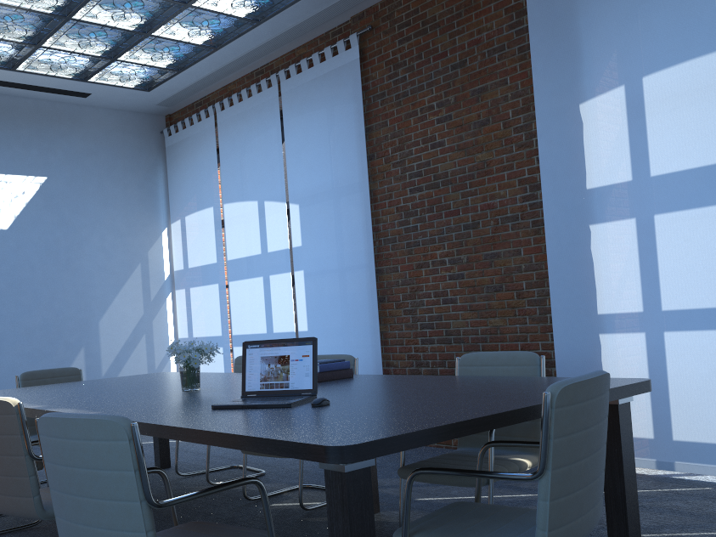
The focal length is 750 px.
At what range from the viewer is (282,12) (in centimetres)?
697

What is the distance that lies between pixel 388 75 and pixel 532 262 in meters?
2.28

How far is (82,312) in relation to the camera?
351 inches

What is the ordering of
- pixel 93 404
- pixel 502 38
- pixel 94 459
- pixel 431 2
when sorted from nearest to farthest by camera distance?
pixel 94 459
pixel 93 404
pixel 502 38
pixel 431 2

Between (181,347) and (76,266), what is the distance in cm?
525

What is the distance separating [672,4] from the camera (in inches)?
191

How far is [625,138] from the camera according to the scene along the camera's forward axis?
16.7ft

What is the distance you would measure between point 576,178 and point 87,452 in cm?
405

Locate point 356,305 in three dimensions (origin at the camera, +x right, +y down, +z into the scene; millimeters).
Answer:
(-17, 349, 7081)

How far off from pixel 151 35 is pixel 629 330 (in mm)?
5121

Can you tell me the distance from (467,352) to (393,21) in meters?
3.00

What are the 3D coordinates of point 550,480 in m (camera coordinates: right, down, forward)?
(0.59, 0.65, 2.30)

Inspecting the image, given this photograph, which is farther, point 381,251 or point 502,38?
point 381,251

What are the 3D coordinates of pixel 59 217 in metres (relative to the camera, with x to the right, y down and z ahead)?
(-3.54, -0.61, 8.84)

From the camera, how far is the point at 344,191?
7189 millimetres

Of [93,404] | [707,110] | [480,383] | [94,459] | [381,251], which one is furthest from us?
[381,251]

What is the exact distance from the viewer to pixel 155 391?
14.7 ft

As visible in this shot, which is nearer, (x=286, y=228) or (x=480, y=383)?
(x=480, y=383)

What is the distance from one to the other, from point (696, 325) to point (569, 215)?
116 cm

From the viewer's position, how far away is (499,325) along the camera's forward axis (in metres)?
5.95

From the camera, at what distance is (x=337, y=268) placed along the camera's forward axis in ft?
23.9

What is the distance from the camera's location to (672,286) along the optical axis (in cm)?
486

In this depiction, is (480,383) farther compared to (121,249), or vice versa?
(121,249)
